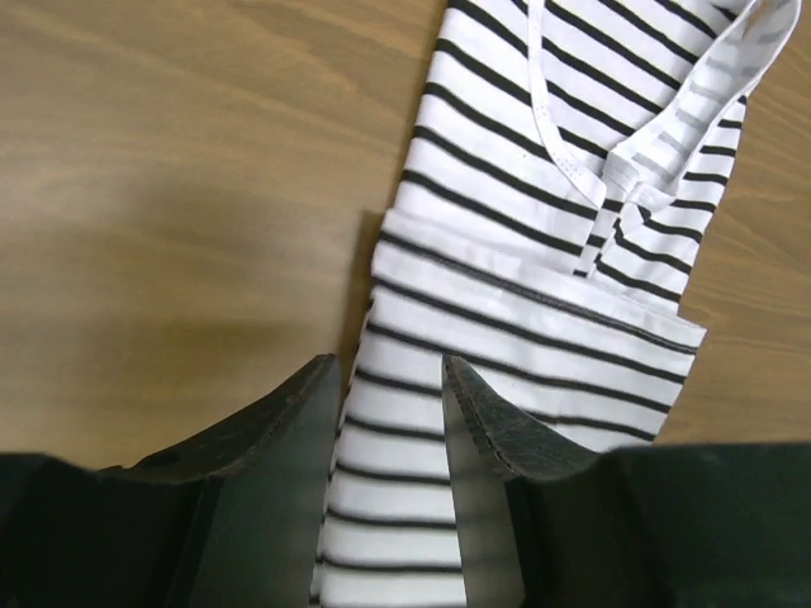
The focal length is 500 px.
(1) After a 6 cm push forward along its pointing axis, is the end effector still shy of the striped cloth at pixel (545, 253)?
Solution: Yes
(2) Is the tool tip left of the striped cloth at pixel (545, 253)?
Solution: Yes
